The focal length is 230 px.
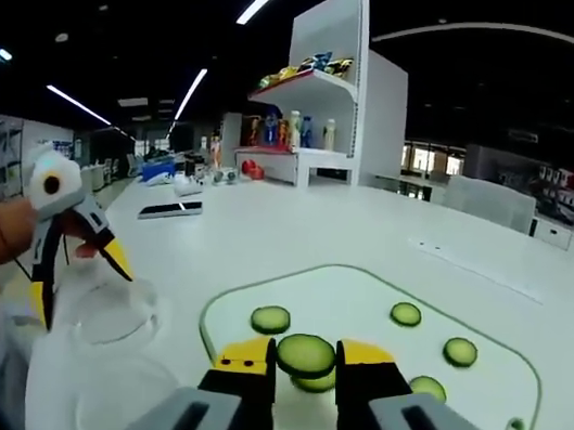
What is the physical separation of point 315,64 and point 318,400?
1.136m

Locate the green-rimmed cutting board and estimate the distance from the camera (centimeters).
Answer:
[371,295], 21.8 centimeters

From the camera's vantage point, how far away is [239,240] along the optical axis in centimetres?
35.8

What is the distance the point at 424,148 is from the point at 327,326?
18.719ft

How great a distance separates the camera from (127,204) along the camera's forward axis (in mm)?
586

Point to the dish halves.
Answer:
(110, 311)

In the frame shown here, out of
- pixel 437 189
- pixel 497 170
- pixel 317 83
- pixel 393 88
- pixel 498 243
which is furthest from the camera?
pixel 497 170

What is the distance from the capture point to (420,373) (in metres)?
0.114

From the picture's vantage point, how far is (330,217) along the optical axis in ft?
1.702

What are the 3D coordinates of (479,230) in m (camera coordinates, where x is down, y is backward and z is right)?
(0.033, -0.491, 0.548)

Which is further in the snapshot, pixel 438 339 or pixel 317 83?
pixel 317 83

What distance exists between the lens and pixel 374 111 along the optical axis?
8.437 feet

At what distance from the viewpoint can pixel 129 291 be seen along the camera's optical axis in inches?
7.94

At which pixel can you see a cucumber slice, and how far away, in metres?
[306,353], 0.100 metres

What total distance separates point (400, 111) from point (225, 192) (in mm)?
3191

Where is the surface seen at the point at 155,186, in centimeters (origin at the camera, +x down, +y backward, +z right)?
(-13.2, -89.2, -57.9)

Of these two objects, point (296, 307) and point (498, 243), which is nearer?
point (296, 307)

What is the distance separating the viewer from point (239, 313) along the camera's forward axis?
7.31 inches

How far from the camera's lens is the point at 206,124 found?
5.556 metres

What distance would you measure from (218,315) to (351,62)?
125.7 centimetres
